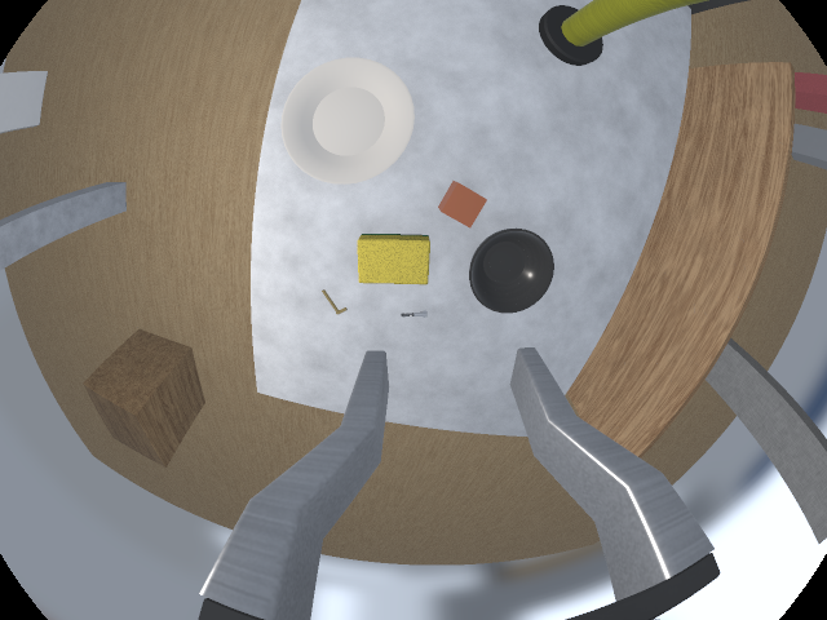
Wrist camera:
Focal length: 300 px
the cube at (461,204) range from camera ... 12.5 inches
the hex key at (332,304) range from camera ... 16.3 inches
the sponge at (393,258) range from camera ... 14.0 inches
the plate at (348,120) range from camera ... 11.8 inches
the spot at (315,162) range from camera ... 12.3 inches
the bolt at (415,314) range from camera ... 16.5 inches
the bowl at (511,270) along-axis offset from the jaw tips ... 11.9 inches
